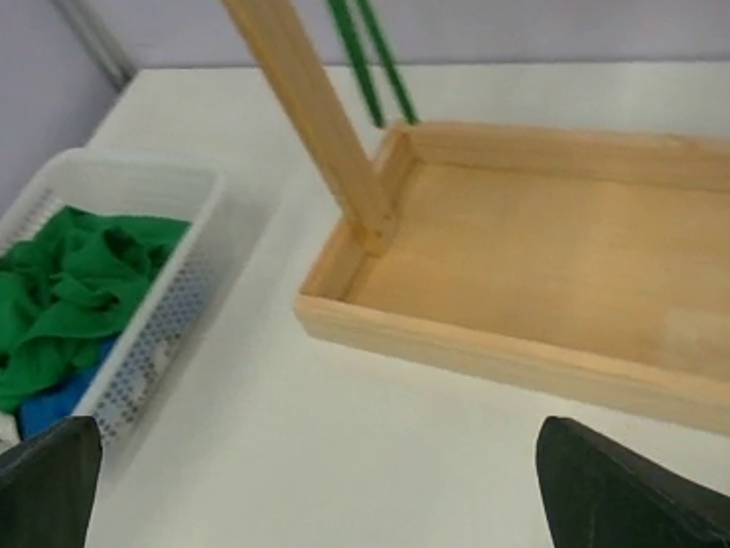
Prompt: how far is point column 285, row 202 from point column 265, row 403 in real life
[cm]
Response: 25.0 centimetres

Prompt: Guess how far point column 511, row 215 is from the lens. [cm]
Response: 73.1 centimetres

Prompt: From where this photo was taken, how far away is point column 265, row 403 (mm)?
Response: 694 millimetres

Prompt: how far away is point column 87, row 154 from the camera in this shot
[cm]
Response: 85.5 centimetres

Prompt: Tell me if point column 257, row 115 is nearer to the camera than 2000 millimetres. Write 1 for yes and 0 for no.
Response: 1

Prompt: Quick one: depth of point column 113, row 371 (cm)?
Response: 66.8 centimetres

